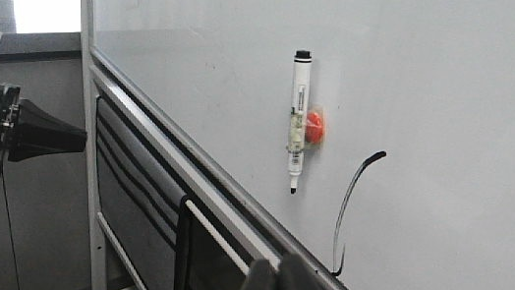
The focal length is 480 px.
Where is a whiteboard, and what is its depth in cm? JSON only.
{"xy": [448, 44], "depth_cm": 32.1}
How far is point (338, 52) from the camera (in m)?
0.405
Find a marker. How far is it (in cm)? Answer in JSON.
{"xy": [302, 57], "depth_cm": 41.9}
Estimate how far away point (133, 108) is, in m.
0.823
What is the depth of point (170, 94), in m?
0.697
